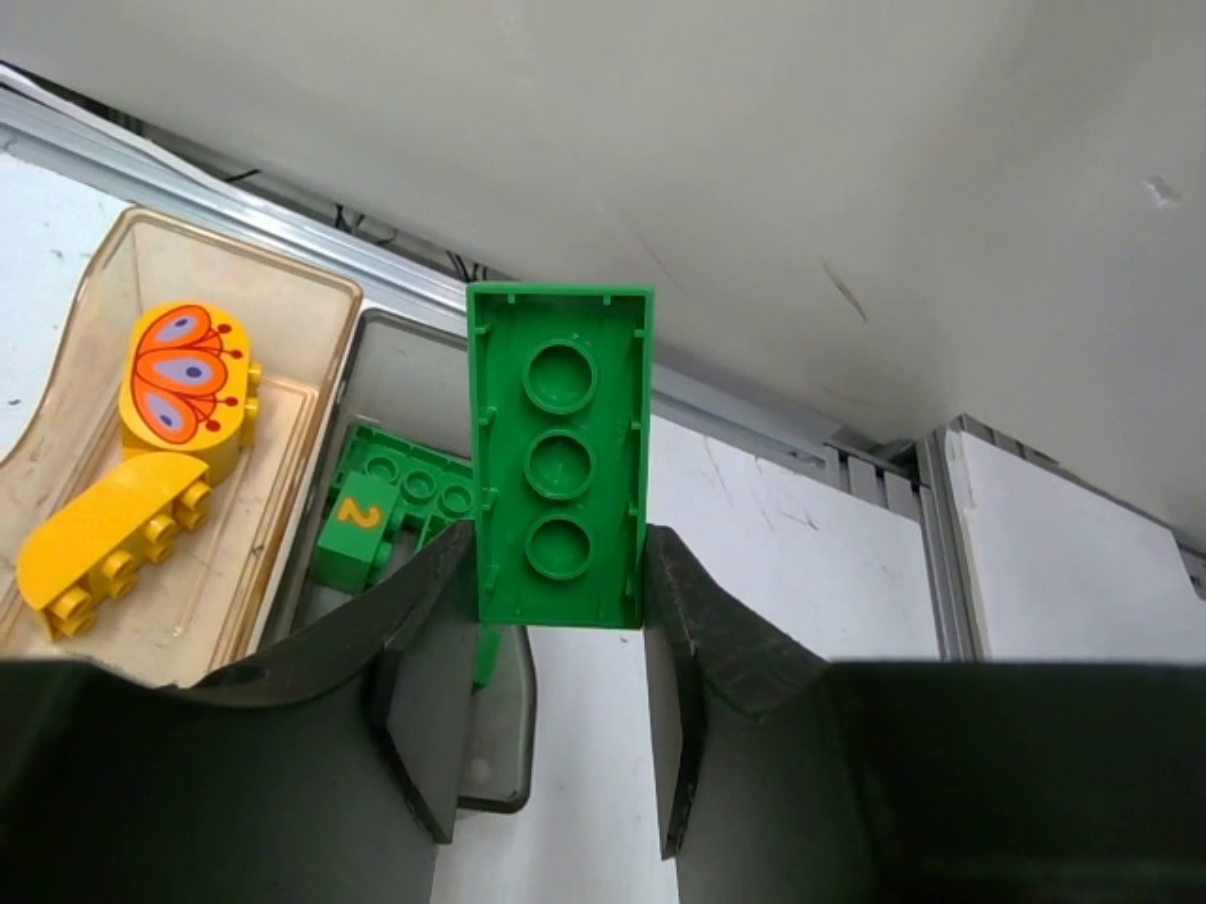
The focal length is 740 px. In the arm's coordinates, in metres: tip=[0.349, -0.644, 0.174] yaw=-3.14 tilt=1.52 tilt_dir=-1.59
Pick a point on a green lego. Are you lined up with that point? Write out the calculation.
Green lego: at (558, 353)
Spot straight below the gripper: (562, 542)
Error right in the picture ≈ -0.015 m
Error up in the picture ≈ 0.019 m
Picture right, in the arm's axes = (cos(yaw), sin(yaw)) = (cos(-3.14), sin(-3.14)) = (-1.000, -0.002)
Picture up, in the arm's axes = (-sin(yaw), cos(yaw)) = (0.002, -1.000)
Move = error right · picture right + error up · picture up = -0.015 · (-1.000, -0.002) + 0.019 · (0.002, -1.000) = (0.015, -0.019) m
New position = tip + move = (0.349, -0.644) + (0.015, -0.019) = (0.364, -0.663) m
Length of the move = √(0.015² + (-0.019)²) = 0.024 m
Lined up (within 0.02 m)? 0.024 ≥ 0.02, so no
